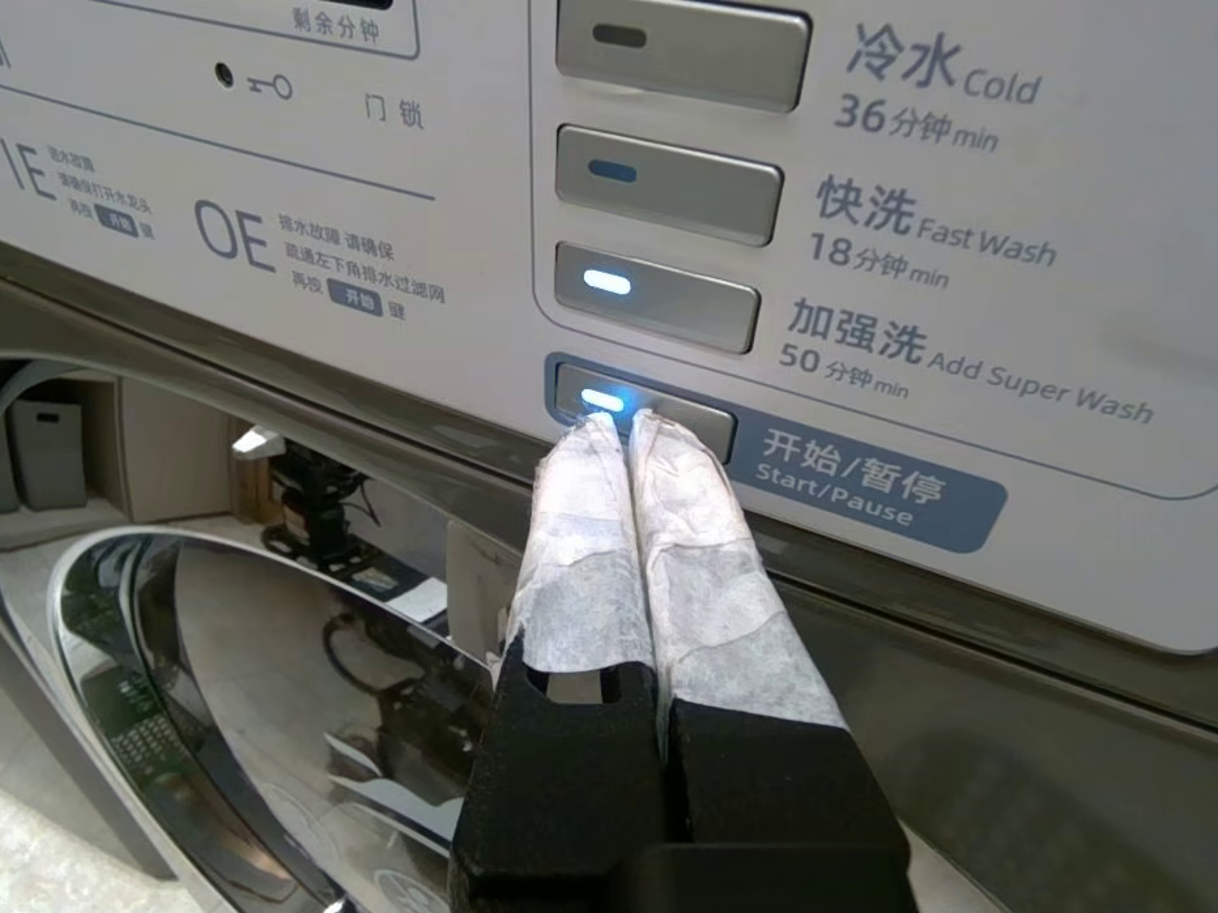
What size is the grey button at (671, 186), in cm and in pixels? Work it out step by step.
True span ~ 3.5 cm
Edge pixels: (557, 163), (776, 208)
Span in pixels = sqrt((776 - 557)**2 + (208 - 163)**2) = 224 px
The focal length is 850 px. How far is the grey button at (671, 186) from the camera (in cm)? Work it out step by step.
Distance = focal length * true span / span in pixels = 850 * 3.5 / 224 = 13.3 cm
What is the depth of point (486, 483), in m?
0.185
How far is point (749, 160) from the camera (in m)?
0.118
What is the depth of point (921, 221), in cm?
11.2
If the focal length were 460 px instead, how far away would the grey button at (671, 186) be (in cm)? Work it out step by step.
Distance = focal length * true span / span in pixels = 460 * 3.5 / 224 = 7.2 cm
